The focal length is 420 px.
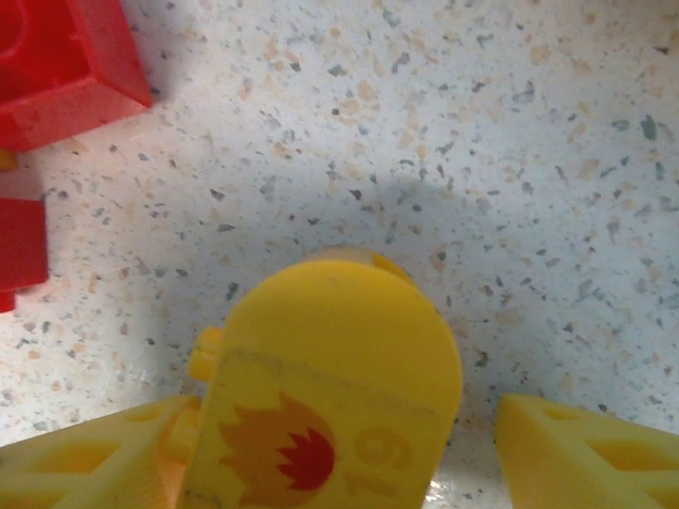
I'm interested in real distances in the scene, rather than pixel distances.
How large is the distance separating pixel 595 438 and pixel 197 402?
7.7 centimetres

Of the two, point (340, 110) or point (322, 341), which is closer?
point (322, 341)

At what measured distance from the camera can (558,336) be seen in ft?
0.304

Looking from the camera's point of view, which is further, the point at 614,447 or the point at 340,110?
the point at 340,110

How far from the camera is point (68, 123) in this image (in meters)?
0.084

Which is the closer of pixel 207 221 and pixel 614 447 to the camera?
pixel 614 447

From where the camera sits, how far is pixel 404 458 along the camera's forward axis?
0.064 m

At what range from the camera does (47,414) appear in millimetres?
101

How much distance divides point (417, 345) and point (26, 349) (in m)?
0.095

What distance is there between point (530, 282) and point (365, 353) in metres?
0.049

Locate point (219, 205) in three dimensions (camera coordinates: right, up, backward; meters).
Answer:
(-0.027, 0.011, -0.094)

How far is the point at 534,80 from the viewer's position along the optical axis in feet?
0.290

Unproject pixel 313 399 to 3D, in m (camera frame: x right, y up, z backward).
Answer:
(-0.004, -0.022, -0.063)

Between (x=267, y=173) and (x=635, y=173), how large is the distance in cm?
8.0

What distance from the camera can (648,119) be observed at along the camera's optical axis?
3.46 inches

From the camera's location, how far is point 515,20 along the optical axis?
88mm

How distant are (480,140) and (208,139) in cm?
5.9

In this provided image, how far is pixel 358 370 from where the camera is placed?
6.3 centimetres

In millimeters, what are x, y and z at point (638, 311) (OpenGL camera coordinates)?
(66, -13, -91)

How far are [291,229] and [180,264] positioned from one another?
2.7 cm

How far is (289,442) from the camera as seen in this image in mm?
64
